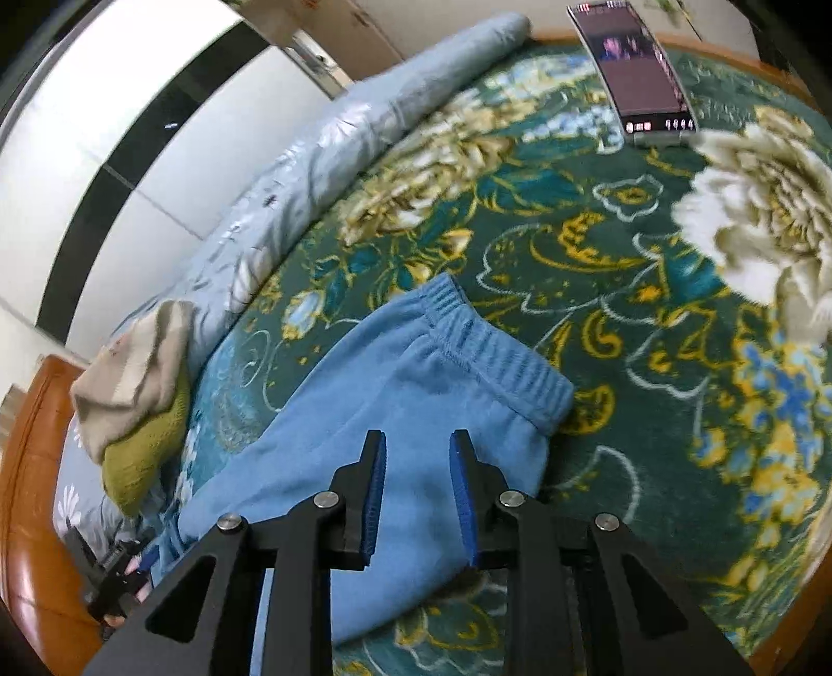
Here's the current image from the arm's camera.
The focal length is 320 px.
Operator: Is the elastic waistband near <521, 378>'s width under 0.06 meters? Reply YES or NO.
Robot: YES
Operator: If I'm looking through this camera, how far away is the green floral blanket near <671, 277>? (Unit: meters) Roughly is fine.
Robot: 0.13 meters
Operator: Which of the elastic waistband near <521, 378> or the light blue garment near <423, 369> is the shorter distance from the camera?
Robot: the elastic waistband
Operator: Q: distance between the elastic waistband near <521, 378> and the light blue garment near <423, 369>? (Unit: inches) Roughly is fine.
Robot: 2 inches
